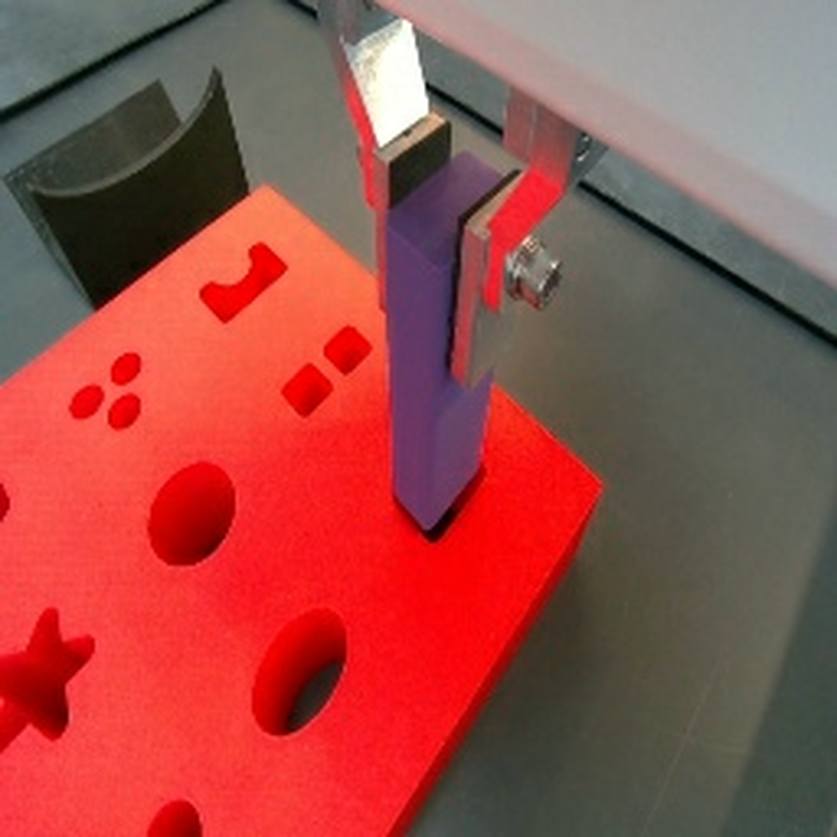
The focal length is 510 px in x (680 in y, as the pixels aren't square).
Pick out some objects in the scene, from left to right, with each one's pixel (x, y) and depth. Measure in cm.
- black curved object: [112, 197], 29.5 cm
- red shape sorter box: [220, 613], 18.8 cm

